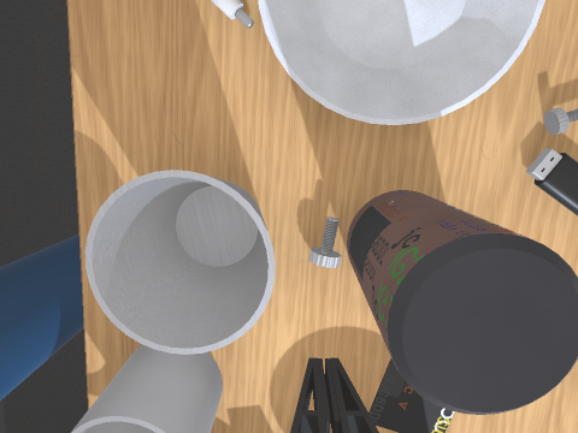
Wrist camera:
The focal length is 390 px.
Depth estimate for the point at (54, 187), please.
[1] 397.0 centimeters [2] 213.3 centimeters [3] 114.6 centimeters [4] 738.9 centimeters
3
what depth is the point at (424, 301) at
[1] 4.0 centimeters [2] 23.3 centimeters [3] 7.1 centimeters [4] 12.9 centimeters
4
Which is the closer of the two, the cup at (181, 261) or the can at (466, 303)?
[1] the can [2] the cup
1
